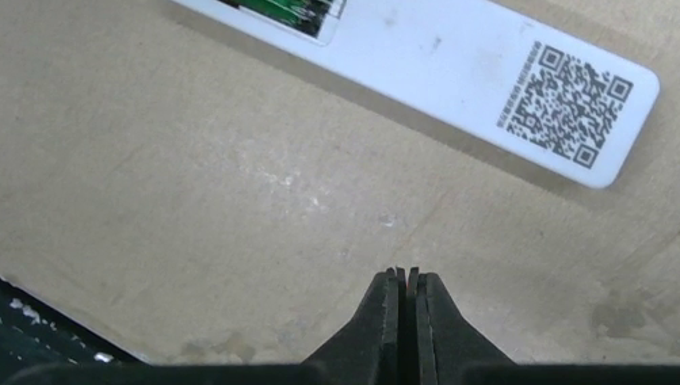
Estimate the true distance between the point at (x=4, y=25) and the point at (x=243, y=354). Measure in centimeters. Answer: 14.5 cm
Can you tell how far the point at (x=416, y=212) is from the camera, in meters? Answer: 0.191 m
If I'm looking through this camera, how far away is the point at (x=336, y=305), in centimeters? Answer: 20.6 cm
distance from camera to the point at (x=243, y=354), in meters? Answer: 0.221 m
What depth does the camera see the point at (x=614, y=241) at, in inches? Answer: 6.8 in
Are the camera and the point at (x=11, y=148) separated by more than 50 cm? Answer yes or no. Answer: No
